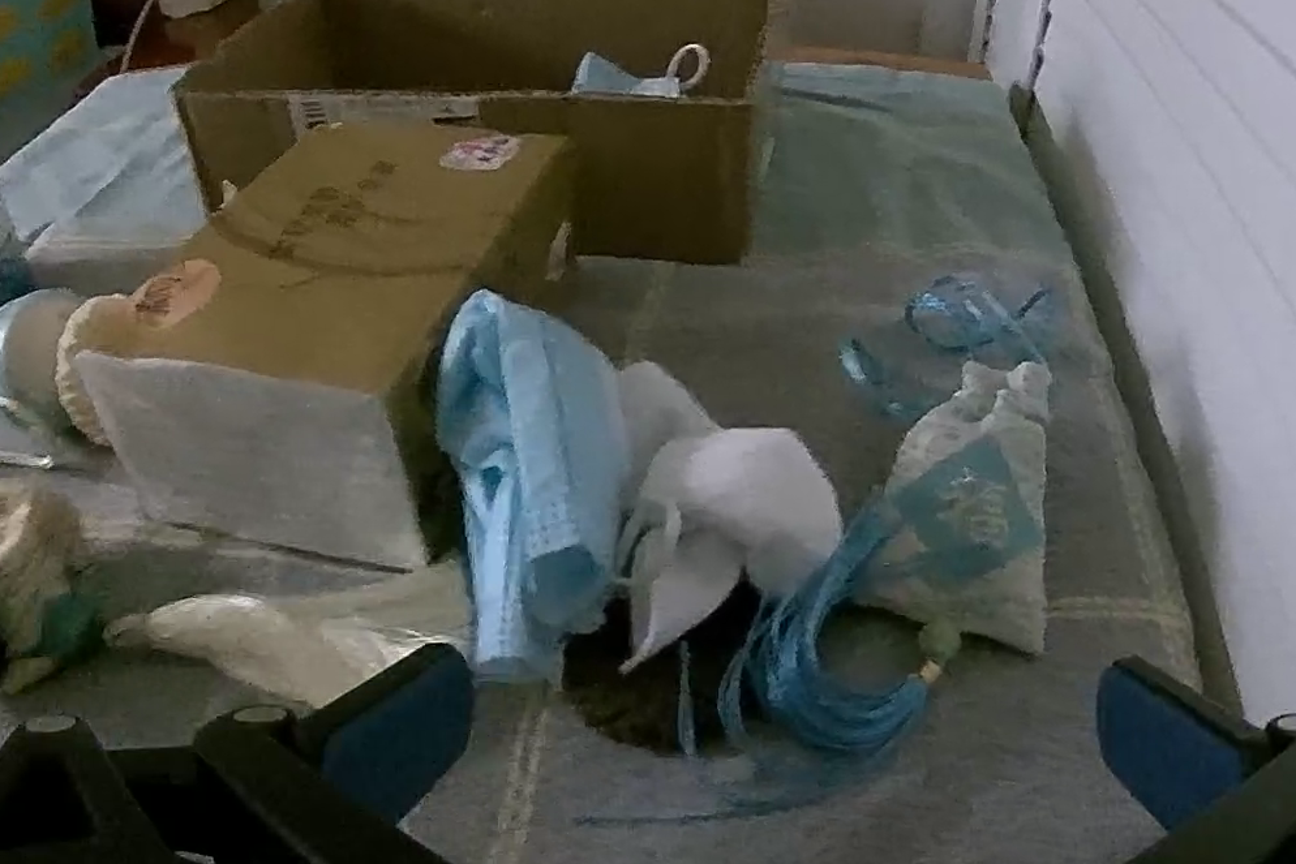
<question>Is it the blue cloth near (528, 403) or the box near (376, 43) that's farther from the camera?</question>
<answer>The box is deeper.</answer>
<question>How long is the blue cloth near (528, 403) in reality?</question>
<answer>Around 2.9 inches long.</answer>
